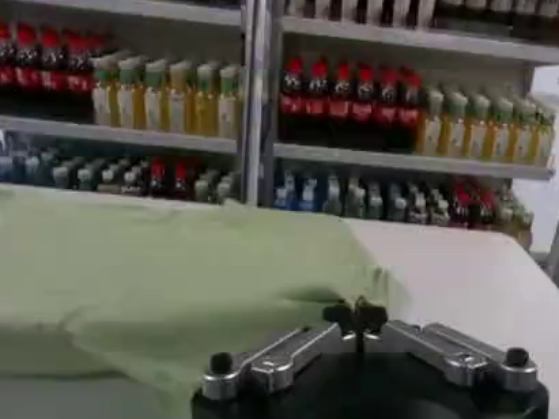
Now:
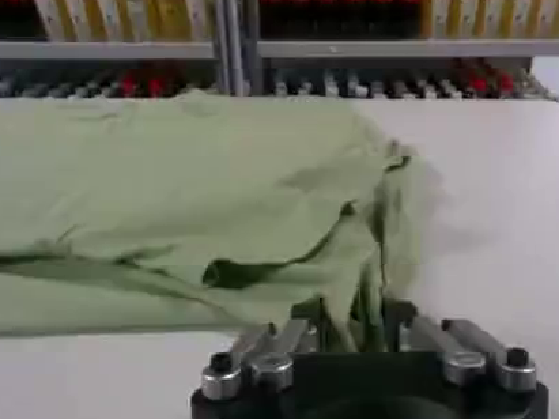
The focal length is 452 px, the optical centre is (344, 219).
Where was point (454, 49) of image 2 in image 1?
[443, 166]
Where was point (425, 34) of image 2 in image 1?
[418, 151]
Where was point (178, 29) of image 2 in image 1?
[208, 126]
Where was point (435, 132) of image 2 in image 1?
[411, 256]
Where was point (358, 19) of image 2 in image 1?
[362, 134]
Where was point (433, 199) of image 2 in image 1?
[400, 313]
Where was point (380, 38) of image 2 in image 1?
[380, 151]
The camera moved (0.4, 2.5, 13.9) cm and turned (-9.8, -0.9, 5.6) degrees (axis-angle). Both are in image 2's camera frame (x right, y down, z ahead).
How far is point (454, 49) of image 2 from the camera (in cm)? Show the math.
Match in image 1: (443, 166)
Lens distortion: small
Without the rotation = (443, 166) rotated by (9.8, 0.9, -5.6) degrees = (445, 75)
Shift in y = 75 - 49 = 26 px
Pixels from centre = 75 - 219 = -144 px
Depth = (focal length * move down - pixels from centre * move ahead) / shift = (452 * 2.5 - (-144) * 13.9) / 26 = (1130 - (-2001.6)) / 26 = 3131.6 / 26 = 120.4 cm
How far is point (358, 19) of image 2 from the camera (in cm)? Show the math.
Match in image 1: (362, 134)
Lens distortion: small
Without the rotation = (362, 134) rotated by (9.8, 0.9, -5.6) degrees = (357, 49)
Shift in y = 49 - 19 = 30 px
Pixels from centre = 49 - 219 = -170 px
Depth = (focal length * move down - pixels from centre * move ahead) / shift = (452 * 2.5 - (-170) * 13.9) / 30 = (1130 - (-2363)) / 30 = 3493 / 30 = 116.4 cm
